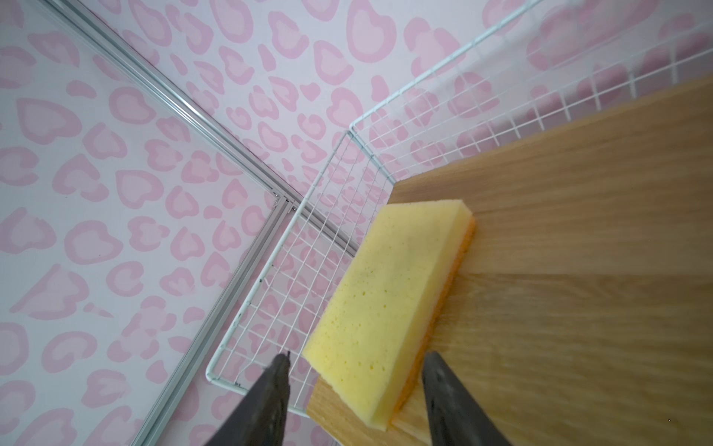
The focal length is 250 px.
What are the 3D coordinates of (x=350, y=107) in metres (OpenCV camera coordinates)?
(-0.005, -0.187, 0.428)

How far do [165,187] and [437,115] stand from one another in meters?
0.537

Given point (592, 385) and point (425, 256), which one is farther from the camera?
point (425, 256)

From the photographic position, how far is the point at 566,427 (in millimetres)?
80

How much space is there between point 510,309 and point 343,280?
0.099 meters

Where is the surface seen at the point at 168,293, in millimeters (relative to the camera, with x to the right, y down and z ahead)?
(-363, 127, 488)

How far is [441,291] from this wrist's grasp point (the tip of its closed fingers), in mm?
61

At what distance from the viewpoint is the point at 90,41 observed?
1.497 ft

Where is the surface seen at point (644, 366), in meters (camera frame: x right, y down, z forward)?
(0.089, 0.041, 0.076)

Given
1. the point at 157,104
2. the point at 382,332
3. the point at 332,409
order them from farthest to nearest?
the point at 157,104 > the point at 332,409 > the point at 382,332

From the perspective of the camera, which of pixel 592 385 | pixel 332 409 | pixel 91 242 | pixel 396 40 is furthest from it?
pixel 91 242

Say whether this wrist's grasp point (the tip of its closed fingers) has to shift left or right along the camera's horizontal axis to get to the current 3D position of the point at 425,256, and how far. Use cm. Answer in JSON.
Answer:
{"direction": "right", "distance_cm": 3.8}

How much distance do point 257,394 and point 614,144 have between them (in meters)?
0.182

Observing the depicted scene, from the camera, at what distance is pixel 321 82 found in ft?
1.351

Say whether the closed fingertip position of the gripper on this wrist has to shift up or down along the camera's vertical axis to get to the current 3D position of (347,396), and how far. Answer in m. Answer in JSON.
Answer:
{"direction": "down", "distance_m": 0.027}

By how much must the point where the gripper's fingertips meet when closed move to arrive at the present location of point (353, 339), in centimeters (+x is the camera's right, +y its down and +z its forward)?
(-0.1, 0.9, 4.3)

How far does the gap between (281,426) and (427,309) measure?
7.8 cm

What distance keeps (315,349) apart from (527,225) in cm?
13.5

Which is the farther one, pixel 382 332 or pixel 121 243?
pixel 121 243

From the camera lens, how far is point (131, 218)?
46.9 cm

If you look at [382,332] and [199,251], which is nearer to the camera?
[382,332]

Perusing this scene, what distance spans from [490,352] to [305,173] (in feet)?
1.810

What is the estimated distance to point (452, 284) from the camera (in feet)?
0.453

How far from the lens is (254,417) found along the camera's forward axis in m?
0.065

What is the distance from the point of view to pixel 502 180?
15.6 centimetres

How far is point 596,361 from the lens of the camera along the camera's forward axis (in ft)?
0.275

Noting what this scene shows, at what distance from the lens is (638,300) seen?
8.5 centimetres
